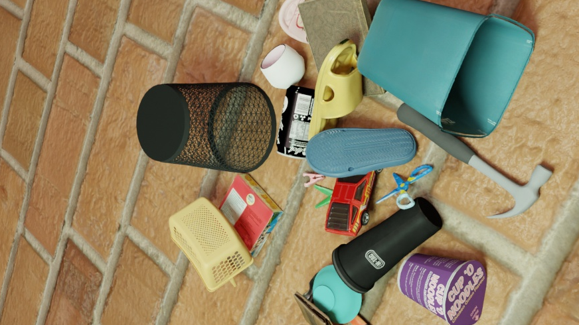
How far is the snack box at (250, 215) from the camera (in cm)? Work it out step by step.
Edge pixels: (237, 174), (254, 256)
Physical span across the view ≈ 19.7 cm
Span in the image = sqrt((254 - 237)^2 + (256 - 174)^2) = 84 px
Focal length ≈ 610 px
Depth = focal length * physical span / span in the image = 610 * 19.7 / 84 = 143.1 cm
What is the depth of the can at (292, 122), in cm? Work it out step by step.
Edge pixels: (301, 87), (289, 157)
Physical span across the view ≈ 15.2 cm
Span in the image = sqrt((301 - 289)^2 + (157 - 87)^2) = 71 px
Depth = focal length * physical span / span in the image = 610 * 15.2 / 71 = 130.6 cm
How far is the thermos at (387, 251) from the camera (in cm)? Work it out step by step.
Edge pixels: (341, 279), (430, 202)
Physical span across the view ≈ 22.4 cm
Span in the image = sqrt((430 - 341)^2 + (279 - 202)^2) = 118 px
Depth = focal length * physical span / span in the image = 610 * 22.4 / 118 = 115.8 cm
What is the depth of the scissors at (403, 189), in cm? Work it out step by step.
Edge pixels: (375, 203), (433, 167)
Physical span across the view ≈ 12.7 cm
Span in the image = sqrt((433 - 375)^2 + (203 - 167)^2) = 68 px
Depth = focal length * physical span / span in the image = 610 * 12.7 / 68 = 113.9 cm
